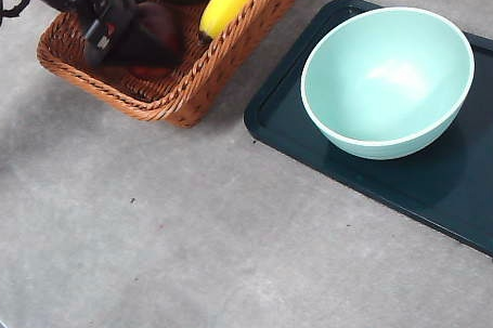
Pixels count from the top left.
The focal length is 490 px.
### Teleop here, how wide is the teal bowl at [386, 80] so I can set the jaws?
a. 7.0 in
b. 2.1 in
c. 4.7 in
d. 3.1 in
c

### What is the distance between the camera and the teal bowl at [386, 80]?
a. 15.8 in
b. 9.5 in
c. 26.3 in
a

